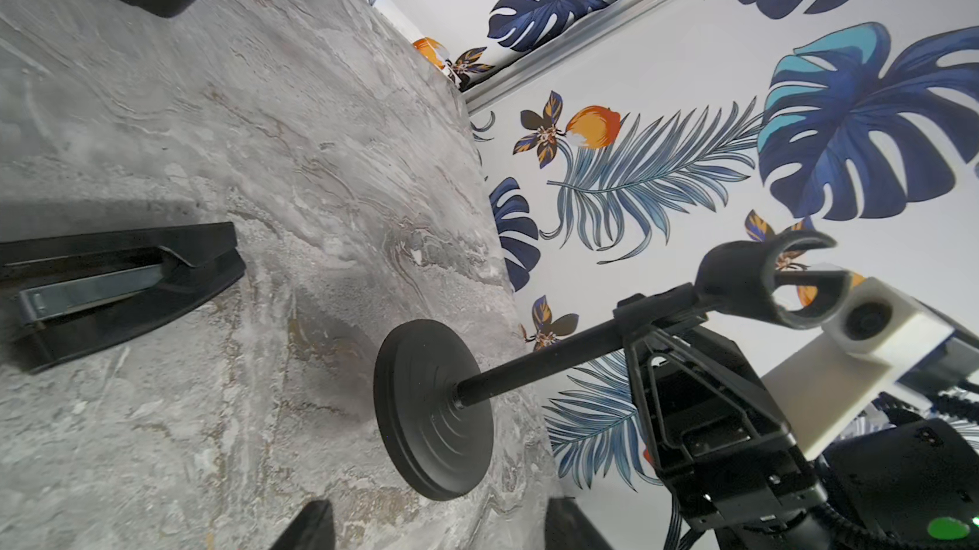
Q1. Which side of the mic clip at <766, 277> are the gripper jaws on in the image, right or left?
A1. left

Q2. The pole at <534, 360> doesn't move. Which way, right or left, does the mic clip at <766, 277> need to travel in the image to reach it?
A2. left

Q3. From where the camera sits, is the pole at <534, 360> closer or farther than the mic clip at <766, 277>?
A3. farther

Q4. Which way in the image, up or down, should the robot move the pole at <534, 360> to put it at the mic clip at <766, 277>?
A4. up

